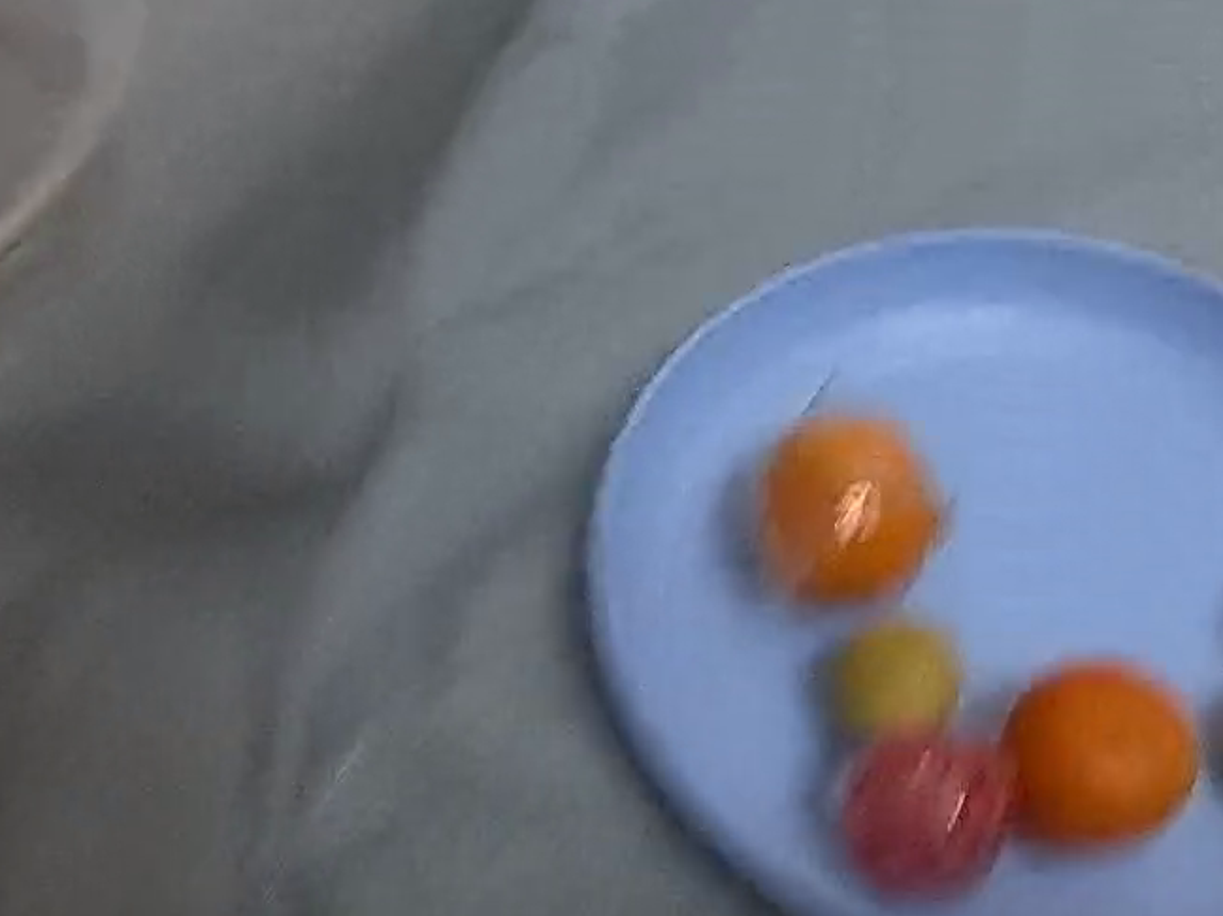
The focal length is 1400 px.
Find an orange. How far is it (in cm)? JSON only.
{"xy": [1097, 737], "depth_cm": 25.8}
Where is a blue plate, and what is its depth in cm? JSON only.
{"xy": [1141, 449], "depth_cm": 32.7}
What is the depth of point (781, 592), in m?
0.295
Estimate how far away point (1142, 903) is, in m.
0.264
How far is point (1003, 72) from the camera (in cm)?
43.0
